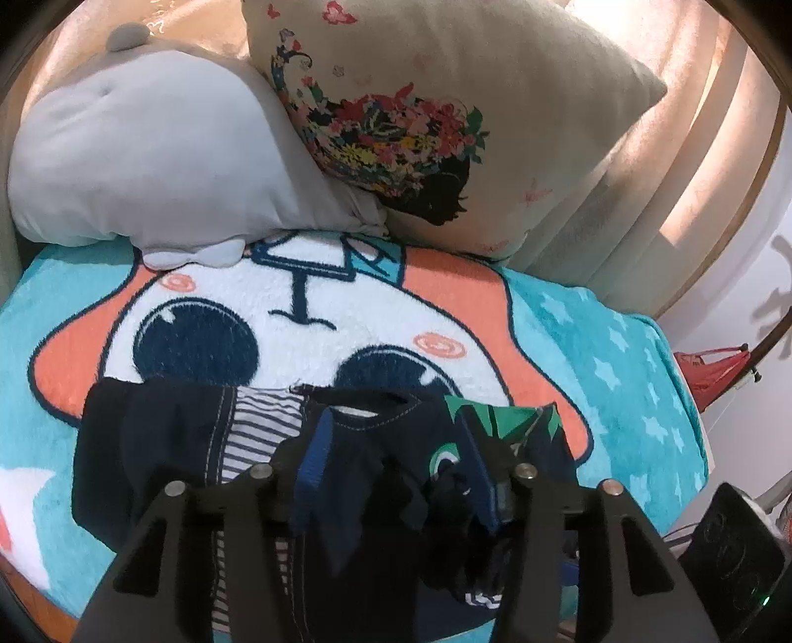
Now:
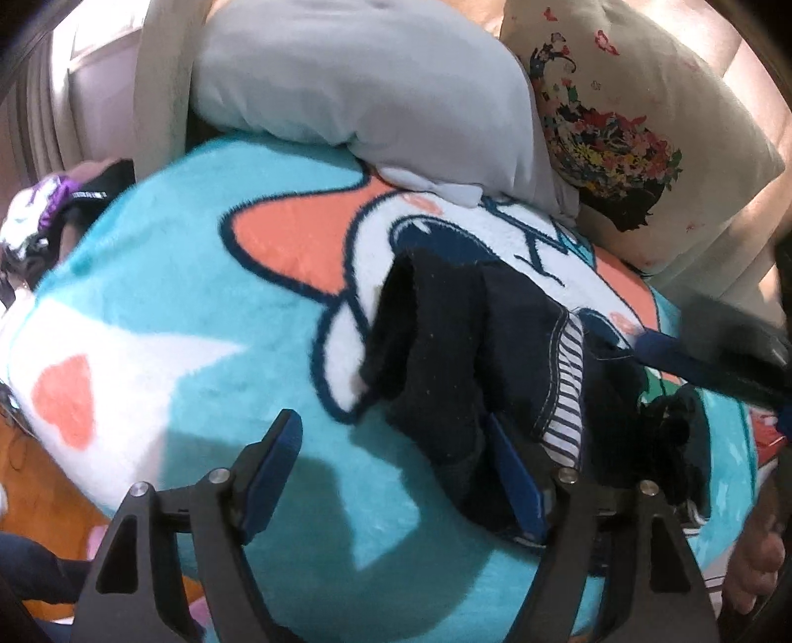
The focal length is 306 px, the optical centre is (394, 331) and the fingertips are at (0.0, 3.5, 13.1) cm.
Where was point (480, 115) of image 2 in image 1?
[197, 173]
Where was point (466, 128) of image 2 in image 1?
[186, 194]
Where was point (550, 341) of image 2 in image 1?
[209, 451]
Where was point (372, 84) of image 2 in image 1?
[100, 188]
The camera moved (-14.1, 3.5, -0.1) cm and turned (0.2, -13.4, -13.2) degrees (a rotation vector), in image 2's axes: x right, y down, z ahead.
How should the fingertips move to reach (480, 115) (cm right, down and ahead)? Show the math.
Same point in image 1: (197, 173)
Lens distortion: too large to triangulate
Estimated depth ≈ 19.9 cm
Right of the camera ≈ 7.1 cm
Down from the camera ≈ -17.9 cm
Offset = (right, down, depth) − fingertips = (7.1, -17.9, 19.9) − (0.0, 3.5, 13.1) = (7.1, -21.4, 6.8) cm
Is that point where the fingertips would close? no
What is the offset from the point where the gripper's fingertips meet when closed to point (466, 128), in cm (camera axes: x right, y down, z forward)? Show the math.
Same point in image 1: (186, 194)
Lens distortion: too large to triangulate
Estimated depth ≈ 20.8 cm
Right of the camera ≈ 6.0 cm
Down from the camera ≈ -16.9 cm
Offset = (right, down, depth) − fingertips = (6.0, -16.9, 20.8) − (0.0, 3.5, 13.1) = (6.0, -20.4, 7.7) cm
Is that point where the fingertips would close? no
